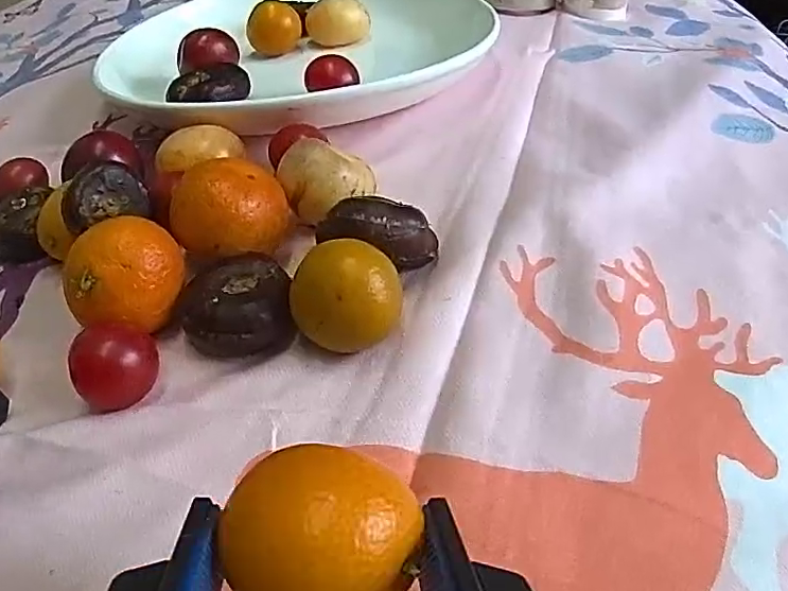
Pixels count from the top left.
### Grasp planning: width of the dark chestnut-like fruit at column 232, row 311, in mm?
about 39 millimeters

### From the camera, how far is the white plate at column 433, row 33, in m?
about 0.404 meters

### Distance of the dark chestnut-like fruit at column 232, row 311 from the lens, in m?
about 0.218 meters

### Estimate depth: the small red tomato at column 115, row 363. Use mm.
about 203 millimeters

